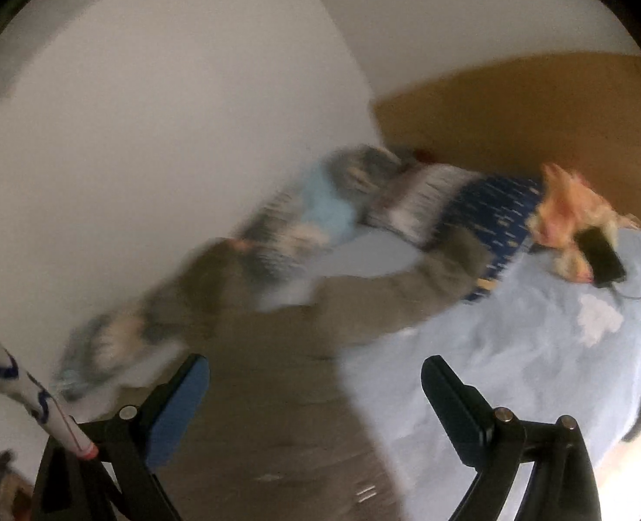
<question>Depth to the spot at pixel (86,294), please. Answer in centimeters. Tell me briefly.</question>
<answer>Looks like 108.6 cm.</answer>
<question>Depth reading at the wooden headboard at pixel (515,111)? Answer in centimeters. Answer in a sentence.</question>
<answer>The camera is 50.2 cm from the wooden headboard at pixel (515,111).</answer>
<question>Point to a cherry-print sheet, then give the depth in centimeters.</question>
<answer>I can't tell, because I don't see any cherry-print sheet.</answer>
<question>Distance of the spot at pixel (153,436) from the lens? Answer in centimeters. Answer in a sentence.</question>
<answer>I'd say 5.7 cm.</answer>
